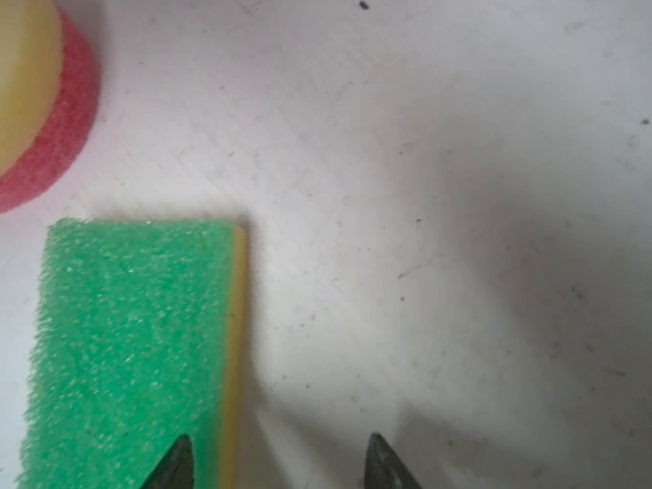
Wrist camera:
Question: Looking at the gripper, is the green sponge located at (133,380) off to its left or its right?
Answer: left

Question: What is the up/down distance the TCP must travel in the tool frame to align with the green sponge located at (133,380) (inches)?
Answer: up: 0.3 inches

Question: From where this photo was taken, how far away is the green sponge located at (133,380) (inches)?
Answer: 4.2 inches

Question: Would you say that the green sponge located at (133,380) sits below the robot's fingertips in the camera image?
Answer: no

